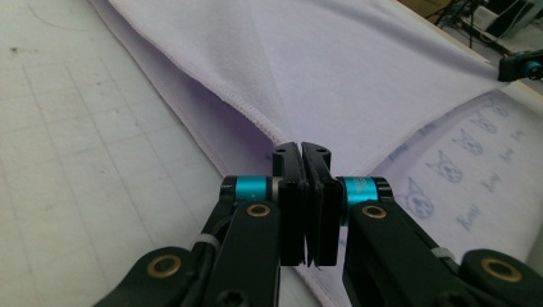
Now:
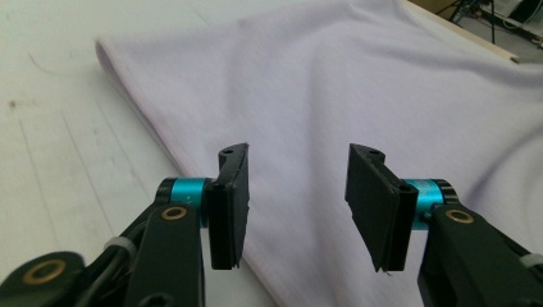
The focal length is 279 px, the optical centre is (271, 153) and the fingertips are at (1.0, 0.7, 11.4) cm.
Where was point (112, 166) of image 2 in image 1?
[116, 116]
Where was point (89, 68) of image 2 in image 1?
[90, 25]
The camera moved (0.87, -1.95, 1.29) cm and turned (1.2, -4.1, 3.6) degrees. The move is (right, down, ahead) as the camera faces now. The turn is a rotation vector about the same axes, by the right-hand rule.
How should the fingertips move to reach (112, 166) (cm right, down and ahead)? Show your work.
Match in image 1: (116, 116)
Lens distortion: small
With the camera's turn undone = (116, 116) rotated by (-1.2, 4.1, -3.6) degrees = (140, 132)
Shift in y = 132 - 166 = -34 px
Pixels from centre = 132 - 153 = -21 px
Depth = (focal length · move down - pixels from centre · move ahead) / shift = (279 · (-1.95) - (-21) · 1.29) / (-34) = (-544.05 - (-27.09)) / (-34) = -516.96 / (-34) = 15.2 cm
Right of the camera = (x - centre x) · depth / focal length = (112 - 271) · 15.2 / 279 = -8.7 cm
Down from the camera = (y - centre y) · depth / focal length = (166 - 153) · 15.2 / 279 = 0.7 cm
Offset = (right, down, depth) - fingertips = (-8.7, 0.7, 15.2) - (1.0, 0.7, 11.4) = (-9.7, 0.0, 3.8) cm
Would closing now pinch that exact spot? no
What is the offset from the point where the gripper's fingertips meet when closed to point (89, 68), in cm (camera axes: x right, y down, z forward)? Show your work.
Match in image 1: (90, 25)
Lens distortion: small
With the camera's turn undone = (90, 25) rotated by (-1.2, 4.1, -3.6) degrees = (112, 48)
Shift in x = 112 - 89 = 23 px
Pixels from centre = 112 - 271 = -159 px
Depth = (focal length · move right - pixels from centre · move ahead) / shift = (279 · 0.87 - (-159) · 1.29) / 23 = (242.73 - (-205.11)) / 23 = 447.84 / 23 = 19.5 cm
Right of the camera ≈ -12.9 cm
Down from the camera ≈ -6.0 cm
Offset = (right, down, depth) - fingertips = (-12.9, -6.0, 19.5) - (1.0, 0.7, 11.4) = (-13.9, -6.7, 8.1) cm
Would closing now pinch that exact spot? no
